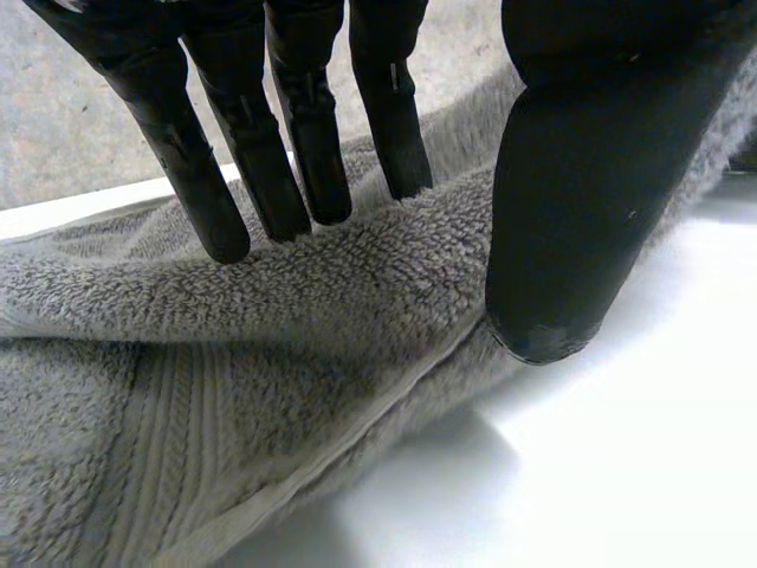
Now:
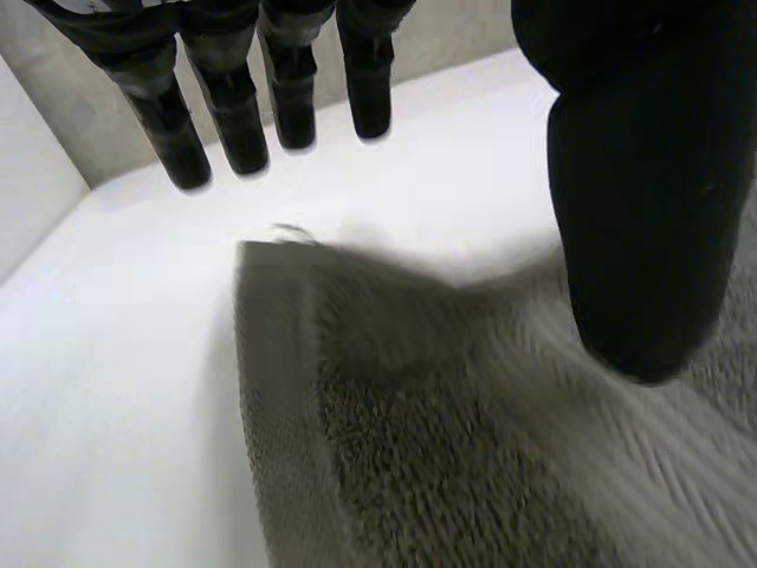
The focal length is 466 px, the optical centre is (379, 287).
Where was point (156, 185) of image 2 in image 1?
out of view
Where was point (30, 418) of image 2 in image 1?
out of view
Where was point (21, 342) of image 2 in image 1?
out of view
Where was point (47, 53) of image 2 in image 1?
out of view
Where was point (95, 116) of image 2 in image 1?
out of view
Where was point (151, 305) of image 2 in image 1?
out of view
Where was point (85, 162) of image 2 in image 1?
out of view
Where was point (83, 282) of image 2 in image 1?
out of view
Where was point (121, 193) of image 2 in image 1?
out of view
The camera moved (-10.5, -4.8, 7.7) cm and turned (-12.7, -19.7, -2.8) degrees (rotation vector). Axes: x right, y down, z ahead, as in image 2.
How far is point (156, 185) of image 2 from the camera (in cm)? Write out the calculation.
Match in image 1: out of view, so can't triangulate
Depth by eye ≈ 48.9 cm
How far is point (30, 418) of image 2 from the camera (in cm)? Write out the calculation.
Match in image 1: out of view, so can't triangulate
Depth by eye ≈ 21.5 cm
